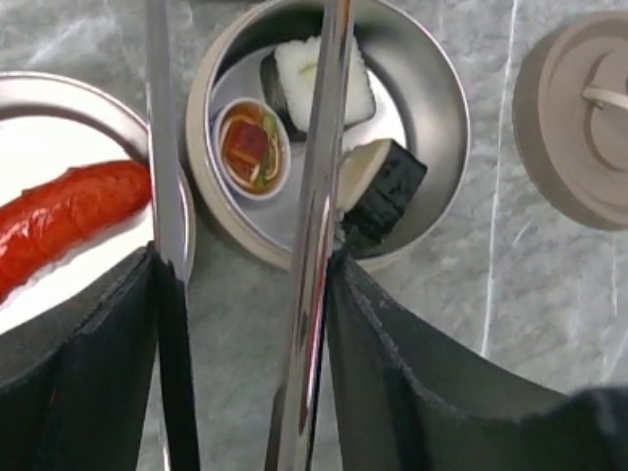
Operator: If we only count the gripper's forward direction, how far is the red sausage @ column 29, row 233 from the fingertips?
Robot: 50 mm in the pointing direction.
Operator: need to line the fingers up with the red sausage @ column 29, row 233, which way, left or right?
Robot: Should be left.
